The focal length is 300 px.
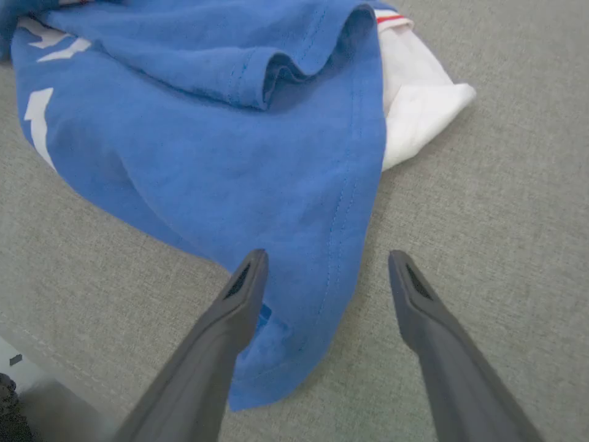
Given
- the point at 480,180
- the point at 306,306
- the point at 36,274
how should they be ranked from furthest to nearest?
the point at 36,274, the point at 480,180, the point at 306,306

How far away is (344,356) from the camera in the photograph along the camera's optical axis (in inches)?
5.35

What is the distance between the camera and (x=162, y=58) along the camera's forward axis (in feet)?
0.53

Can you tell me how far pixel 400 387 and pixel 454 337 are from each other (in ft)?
0.25

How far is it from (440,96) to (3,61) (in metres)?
0.30

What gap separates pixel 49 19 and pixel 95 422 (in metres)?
0.24

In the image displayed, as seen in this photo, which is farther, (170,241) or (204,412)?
(170,241)

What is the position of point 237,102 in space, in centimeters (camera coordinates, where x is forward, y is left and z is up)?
(15.1, 2.7, 5.7)

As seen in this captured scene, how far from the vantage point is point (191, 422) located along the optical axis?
0.191ft

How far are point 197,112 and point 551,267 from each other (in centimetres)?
18.7

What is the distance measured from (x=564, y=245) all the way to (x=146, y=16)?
0.26 m

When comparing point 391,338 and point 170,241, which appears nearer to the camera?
point 391,338

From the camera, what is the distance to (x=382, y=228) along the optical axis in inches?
5.86

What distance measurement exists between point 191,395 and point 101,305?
12.9 cm

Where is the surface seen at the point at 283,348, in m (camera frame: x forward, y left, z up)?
(0.127, 0.004, -0.053)

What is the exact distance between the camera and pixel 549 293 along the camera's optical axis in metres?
0.13

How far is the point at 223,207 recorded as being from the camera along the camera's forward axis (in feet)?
0.44

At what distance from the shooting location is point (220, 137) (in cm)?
14.2

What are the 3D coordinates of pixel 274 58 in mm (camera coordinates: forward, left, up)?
(142, 9, 76)

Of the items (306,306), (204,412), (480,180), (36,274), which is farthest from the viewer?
(36,274)

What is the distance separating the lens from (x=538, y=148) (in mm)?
157

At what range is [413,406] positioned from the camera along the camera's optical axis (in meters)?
0.13
